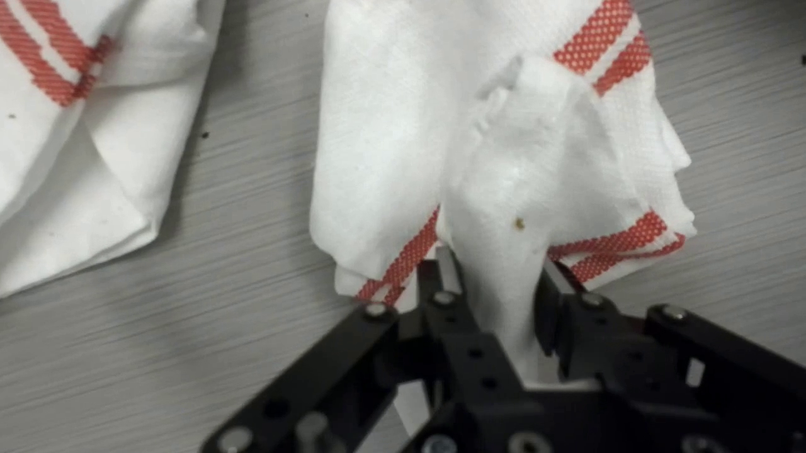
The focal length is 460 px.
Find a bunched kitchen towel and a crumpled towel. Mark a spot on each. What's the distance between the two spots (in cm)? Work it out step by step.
Bunched kitchen towel: pixel (390, 138), depth ≈ 15.5 cm
Crumpled towel: pixel (504, 145), depth ≈ 13.7 cm
Gap across the image ≈ 3.4 cm
Depth gap = 15.5 - 13.7 = 1.8 cm
Straight-line distance = √(gap across the image² + depth gap²) = √(3.4² + 1.8²) = 3.8 cm
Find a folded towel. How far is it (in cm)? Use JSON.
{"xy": [95, 145], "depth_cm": 16.6}
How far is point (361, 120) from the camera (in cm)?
15.4
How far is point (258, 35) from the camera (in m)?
0.170
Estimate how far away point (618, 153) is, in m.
0.140
